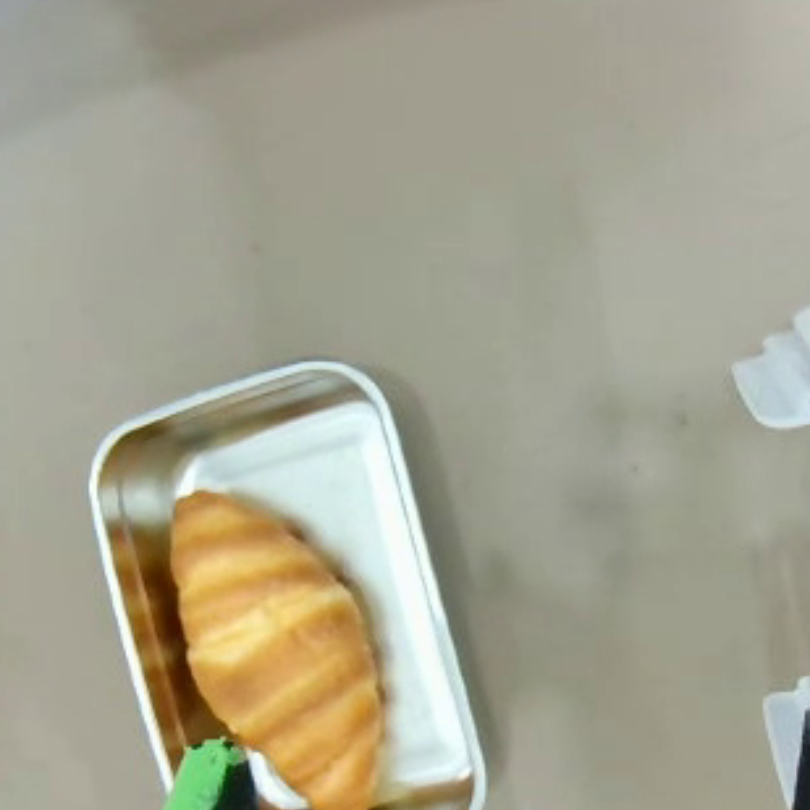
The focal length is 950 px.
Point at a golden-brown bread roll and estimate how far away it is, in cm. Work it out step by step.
Location: (281, 659)
Edges: (255, 507), (304, 797)
Size in pixels = √((304 - 255)² + (797 - 507)²) = 294 px
Physical size ≈ 11.7 cm
Depth = focal length × physical size / size in pixels = 950 × 11.7 / 294 = 37.8 cm
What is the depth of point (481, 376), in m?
0.378
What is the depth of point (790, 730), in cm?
28.2
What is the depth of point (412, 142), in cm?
37.7
